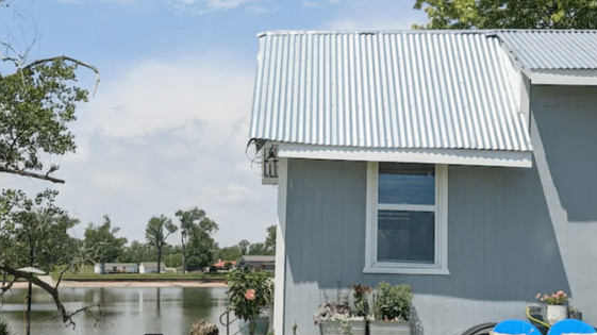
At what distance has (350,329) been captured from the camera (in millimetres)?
7967

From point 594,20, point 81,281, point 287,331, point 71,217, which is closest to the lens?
point 287,331

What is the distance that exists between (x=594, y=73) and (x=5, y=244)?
49.2 feet

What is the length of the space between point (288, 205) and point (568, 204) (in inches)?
114

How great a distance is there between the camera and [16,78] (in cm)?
1941

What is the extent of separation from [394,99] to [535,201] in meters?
1.85

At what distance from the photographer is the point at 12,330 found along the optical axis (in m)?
26.6

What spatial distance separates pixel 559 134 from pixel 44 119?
543 inches

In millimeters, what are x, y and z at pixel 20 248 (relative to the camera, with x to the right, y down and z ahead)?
(-6825, 1981, 19574)

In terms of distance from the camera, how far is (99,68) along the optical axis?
791 inches

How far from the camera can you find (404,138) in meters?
8.40

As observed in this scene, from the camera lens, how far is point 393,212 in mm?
8555

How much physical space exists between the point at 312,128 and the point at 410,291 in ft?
6.37

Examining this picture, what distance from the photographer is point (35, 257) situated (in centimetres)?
2032

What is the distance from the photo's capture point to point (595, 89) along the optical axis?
885 cm

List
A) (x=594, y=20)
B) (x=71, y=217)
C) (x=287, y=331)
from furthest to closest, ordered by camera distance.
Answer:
(x=71, y=217) > (x=594, y=20) > (x=287, y=331)

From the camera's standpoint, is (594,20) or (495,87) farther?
(594,20)

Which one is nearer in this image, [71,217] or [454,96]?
[454,96]

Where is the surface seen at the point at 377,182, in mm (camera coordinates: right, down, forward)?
(814, 159, 8561)

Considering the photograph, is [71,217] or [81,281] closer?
[71,217]

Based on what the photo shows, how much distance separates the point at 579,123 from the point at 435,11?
10144 millimetres

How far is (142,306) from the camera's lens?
42573 millimetres

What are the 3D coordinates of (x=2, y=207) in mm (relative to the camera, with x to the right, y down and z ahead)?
(-7129, 967, 19219)
